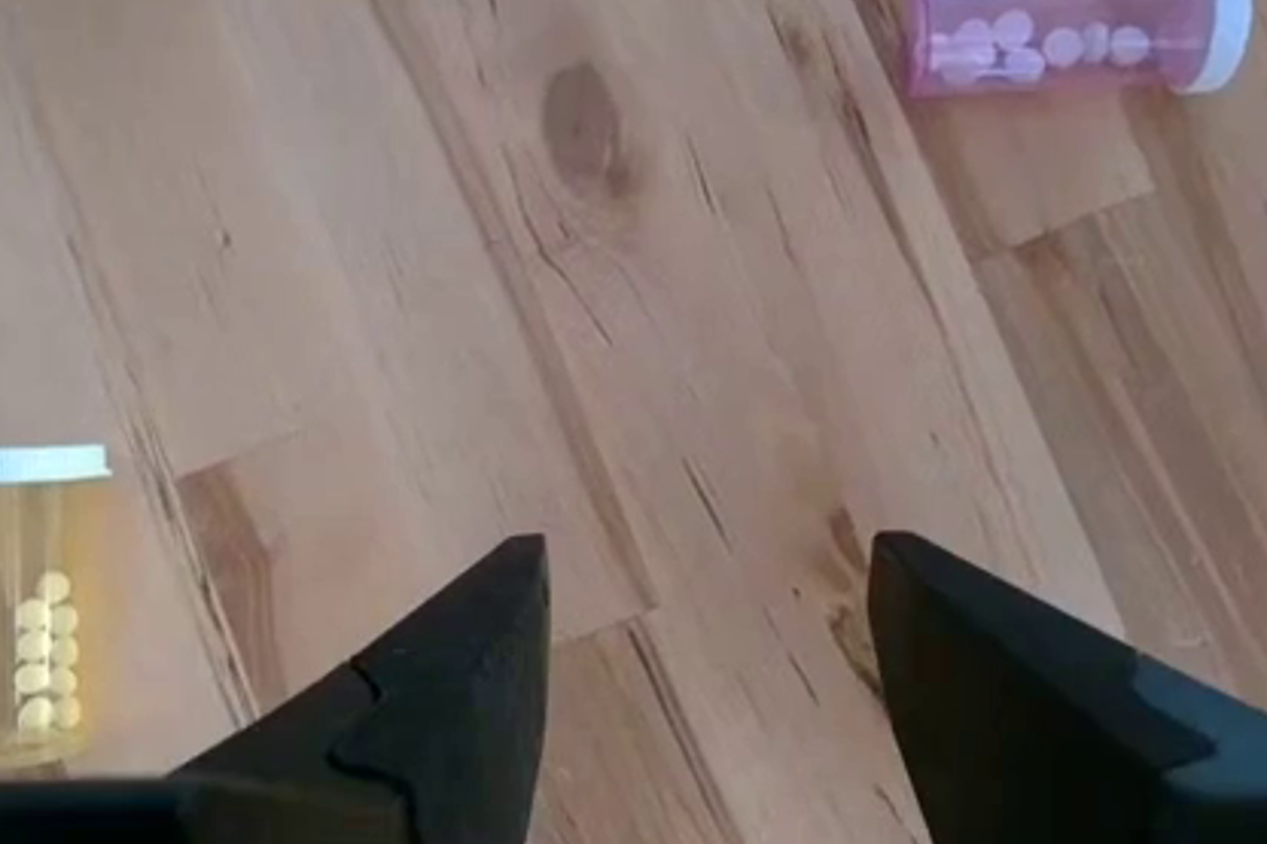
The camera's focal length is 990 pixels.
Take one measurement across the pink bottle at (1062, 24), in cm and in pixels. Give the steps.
Real size ≈ 6.3 cm
Endpoints: (911, 26), (1249, 22)
Size in pixels = √((1249 - 911)² + (26 - 22)²) = 338 px
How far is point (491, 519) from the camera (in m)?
0.21
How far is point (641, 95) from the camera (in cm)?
21.5
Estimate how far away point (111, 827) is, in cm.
3.5
